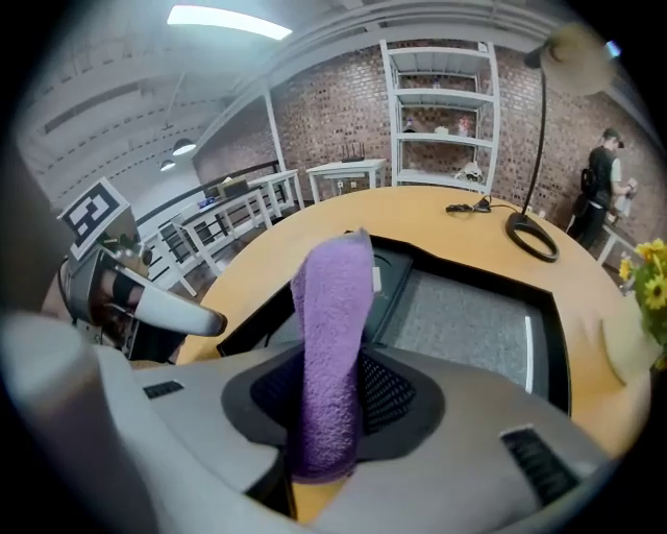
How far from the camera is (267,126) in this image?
7.504ft

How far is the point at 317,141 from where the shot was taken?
218.3 centimetres

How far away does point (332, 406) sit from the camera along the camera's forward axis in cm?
7.4

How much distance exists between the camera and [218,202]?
1.12m

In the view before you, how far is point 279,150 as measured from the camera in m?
2.49

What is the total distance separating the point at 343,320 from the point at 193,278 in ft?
7.98

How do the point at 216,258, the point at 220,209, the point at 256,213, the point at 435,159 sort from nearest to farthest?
the point at 220,209 → the point at 435,159 → the point at 216,258 → the point at 256,213

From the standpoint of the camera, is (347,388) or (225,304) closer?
(347,388)

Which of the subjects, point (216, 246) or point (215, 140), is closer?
point (216, 246)

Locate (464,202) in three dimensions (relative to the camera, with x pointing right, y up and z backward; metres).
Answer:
(0.392, 0.184, -0.380)

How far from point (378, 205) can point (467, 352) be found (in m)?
0.37

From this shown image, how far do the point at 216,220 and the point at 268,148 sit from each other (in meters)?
1.76

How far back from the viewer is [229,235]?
2.26 meters

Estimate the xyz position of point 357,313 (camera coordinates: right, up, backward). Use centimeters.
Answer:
(1.3, -2.8, -8.6)

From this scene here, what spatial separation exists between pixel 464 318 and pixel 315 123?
299.5cm

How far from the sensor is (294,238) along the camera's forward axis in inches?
12.53

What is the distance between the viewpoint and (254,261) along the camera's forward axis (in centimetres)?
27.7

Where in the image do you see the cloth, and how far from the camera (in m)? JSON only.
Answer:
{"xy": [331, 344], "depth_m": 0.084}
